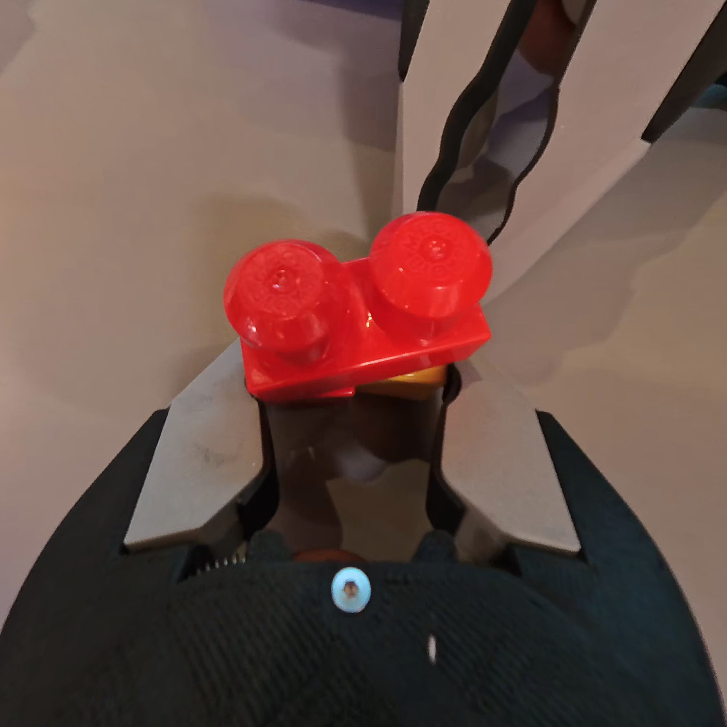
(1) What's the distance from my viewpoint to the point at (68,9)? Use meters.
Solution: 0.193m
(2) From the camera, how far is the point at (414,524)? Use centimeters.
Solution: 13.6cm
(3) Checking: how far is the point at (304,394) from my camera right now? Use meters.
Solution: 0.094m
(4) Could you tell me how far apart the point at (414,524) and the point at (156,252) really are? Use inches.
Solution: 6.9in
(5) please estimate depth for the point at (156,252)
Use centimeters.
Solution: 15.9cm
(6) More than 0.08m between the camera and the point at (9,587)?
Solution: yep
